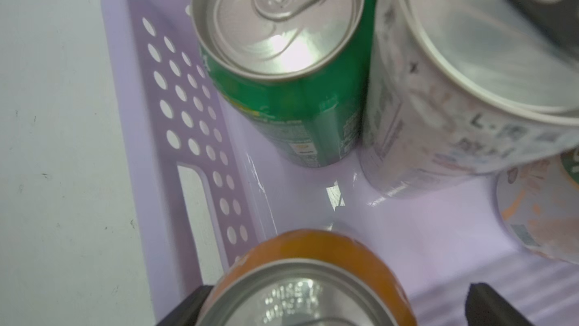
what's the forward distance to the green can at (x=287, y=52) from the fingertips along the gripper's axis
The along-axis distance from the fingertips to the green can at (x=287, y=52) works out to 0.8 in.

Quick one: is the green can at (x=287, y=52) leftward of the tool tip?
yes

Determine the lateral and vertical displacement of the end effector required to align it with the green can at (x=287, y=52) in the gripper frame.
The in-plane displacement from the gripper axis to the green can at (x=287, y=52) amounts to 0.5 in to the left and 2.9 in up.

